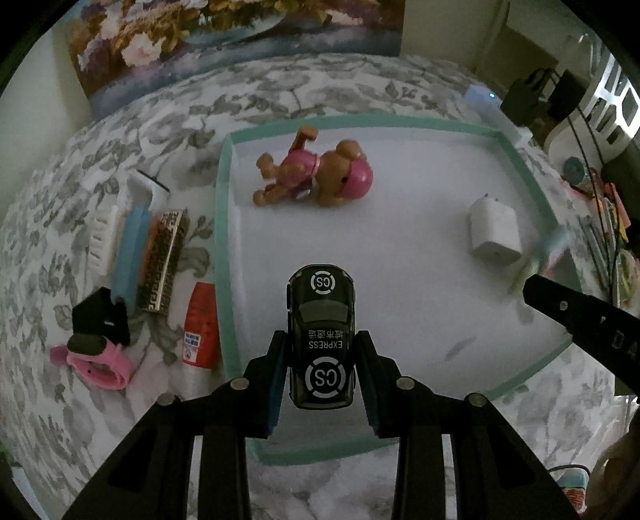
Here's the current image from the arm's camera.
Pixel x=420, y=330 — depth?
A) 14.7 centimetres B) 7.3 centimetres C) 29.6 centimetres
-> A
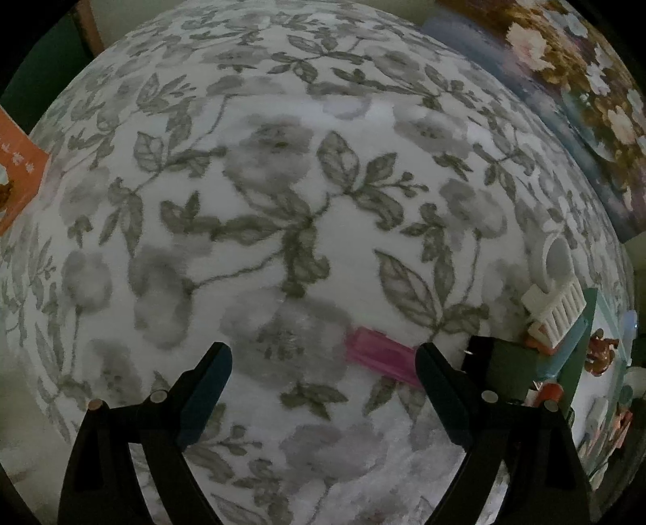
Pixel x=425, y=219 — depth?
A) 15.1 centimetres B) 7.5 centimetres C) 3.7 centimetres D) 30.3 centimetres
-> A
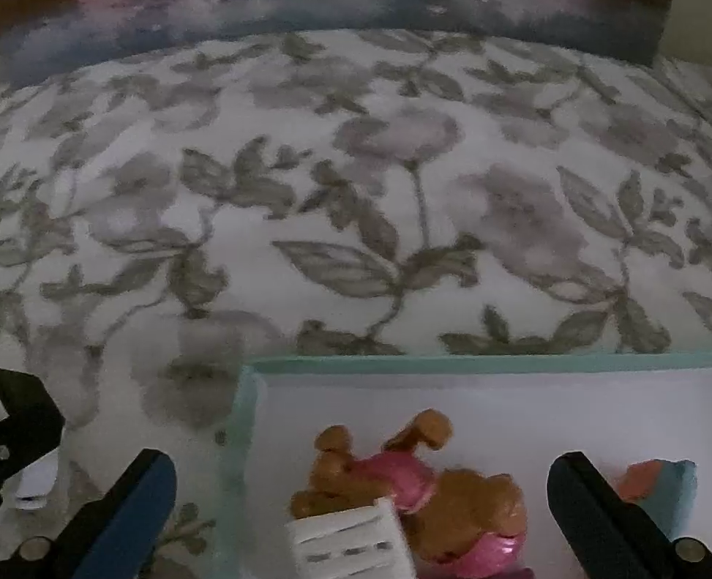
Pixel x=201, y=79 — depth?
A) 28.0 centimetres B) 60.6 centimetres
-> A
